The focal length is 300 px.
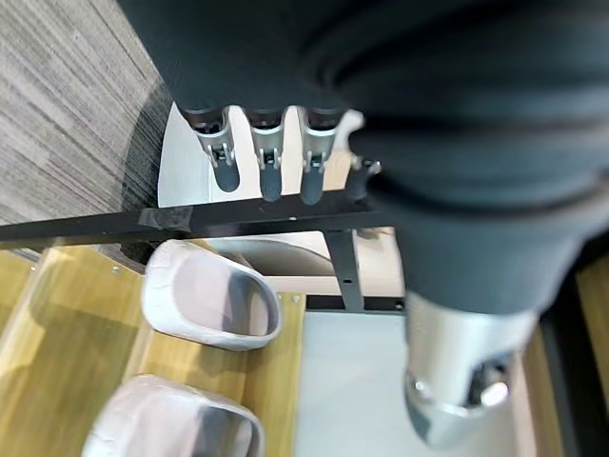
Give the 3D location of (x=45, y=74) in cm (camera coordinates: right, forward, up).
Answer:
(-48.3, 52.4, 31.2)

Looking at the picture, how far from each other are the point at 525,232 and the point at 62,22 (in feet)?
2.728

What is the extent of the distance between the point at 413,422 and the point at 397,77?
121 millimetres

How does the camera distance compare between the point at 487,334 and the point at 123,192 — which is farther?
the point at 123,192

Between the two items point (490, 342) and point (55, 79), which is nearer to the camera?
point (490, 342)

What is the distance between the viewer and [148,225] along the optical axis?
9.81 inches

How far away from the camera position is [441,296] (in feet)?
0.211

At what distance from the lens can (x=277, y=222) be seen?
221mm

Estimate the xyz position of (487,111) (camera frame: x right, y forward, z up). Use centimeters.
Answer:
(2.4, 4.1, 1.9)

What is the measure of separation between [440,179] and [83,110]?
0.770m

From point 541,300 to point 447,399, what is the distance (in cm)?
4.2

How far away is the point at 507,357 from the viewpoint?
0.076 m

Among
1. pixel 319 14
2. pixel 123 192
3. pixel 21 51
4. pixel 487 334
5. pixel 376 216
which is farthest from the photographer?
pixel 123 192

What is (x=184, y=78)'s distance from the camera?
0.073 m

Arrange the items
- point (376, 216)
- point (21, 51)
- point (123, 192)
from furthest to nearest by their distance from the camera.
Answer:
point (123, 192)
point (21, 51)
point (376, 216)

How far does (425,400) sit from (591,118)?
8.5 centimetres

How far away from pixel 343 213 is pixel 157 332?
18.4cm

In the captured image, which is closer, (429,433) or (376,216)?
(429,433)

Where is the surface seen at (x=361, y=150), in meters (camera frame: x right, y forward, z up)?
(0.010, 0.060, 0.019)

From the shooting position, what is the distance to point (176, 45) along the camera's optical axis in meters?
0.060

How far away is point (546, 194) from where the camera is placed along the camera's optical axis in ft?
0.148

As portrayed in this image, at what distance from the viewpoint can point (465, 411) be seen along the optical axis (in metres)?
0.092

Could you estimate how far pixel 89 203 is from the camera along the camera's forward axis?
60.4 centimetres
